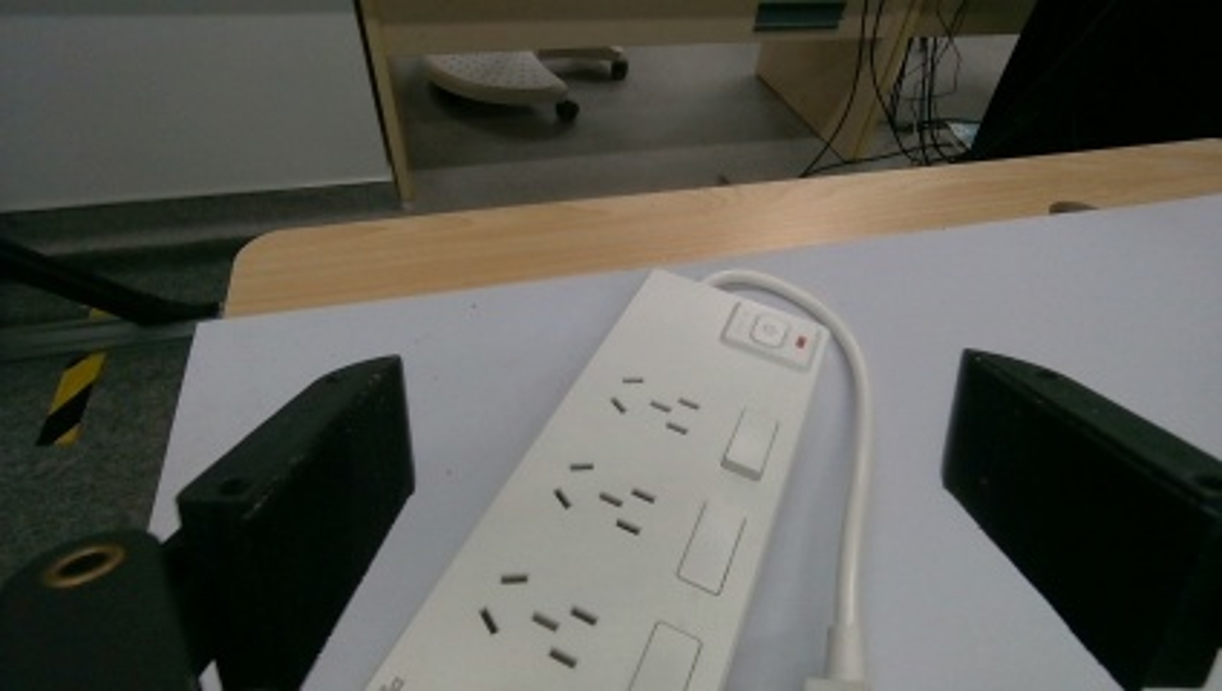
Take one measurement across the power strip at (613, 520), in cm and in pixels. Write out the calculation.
Real span ≈ 8.5 cm
Endpoints: (525, 460), (744, 609)
Span in pixels = √((744 − 525)² + (609 − 460)²) = 265 px
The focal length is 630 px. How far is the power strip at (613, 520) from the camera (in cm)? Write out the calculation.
Distance from the camera = focal length × real span ÷ span in pixels = 630 × 8.5 ÷ 265 = 20.2 cm
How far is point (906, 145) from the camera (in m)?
1.70
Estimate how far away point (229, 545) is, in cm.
6.1
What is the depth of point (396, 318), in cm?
29.1
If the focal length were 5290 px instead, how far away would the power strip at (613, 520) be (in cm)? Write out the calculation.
Distance from the camera = focal length × real span ÷ span in pixels = 5290 × 8.5 ÷ 265 = 169.7 cm
